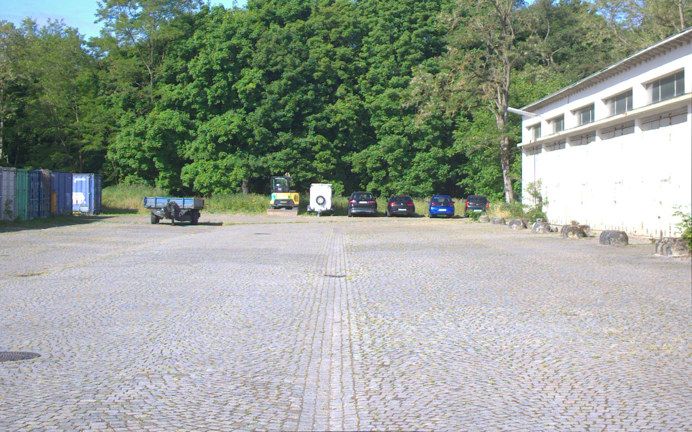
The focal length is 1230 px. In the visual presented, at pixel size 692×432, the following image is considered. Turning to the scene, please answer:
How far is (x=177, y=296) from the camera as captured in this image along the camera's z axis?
1809 cm

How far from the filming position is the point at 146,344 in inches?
483

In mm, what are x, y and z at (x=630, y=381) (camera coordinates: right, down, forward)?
(2250, 1326, 9677)

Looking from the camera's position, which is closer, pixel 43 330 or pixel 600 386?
pixel 600 386

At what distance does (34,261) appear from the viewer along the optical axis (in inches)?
1103

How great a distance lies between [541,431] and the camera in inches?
309

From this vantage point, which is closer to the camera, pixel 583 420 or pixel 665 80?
pixel 583 420

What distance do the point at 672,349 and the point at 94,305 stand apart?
817 centimetres

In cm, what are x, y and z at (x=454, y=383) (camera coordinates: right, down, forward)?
(87, 136, 977)

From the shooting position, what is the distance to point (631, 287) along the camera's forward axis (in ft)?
62.9

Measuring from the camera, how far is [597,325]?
1383 centimetres

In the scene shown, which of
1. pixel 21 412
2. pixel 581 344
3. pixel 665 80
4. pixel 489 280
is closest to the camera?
pixel 21 412

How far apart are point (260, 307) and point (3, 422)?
8729mm

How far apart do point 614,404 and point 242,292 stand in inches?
437

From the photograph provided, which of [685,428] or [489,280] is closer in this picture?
[685,428]

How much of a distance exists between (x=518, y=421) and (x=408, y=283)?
1290cm

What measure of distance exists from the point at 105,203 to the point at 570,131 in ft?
119

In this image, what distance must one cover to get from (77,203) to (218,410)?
207ft

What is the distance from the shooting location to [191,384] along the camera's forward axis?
9774mm

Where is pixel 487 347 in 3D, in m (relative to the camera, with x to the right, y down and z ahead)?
(1.41, 1.31, 12.04)

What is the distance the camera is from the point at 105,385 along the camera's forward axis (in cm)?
970

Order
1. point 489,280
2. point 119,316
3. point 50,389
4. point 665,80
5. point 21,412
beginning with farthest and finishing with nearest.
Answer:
point 665,80 > point 489,280 > point 119,316 > point 50,389 > point 21,412

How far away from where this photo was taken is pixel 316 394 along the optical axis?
9455 mm
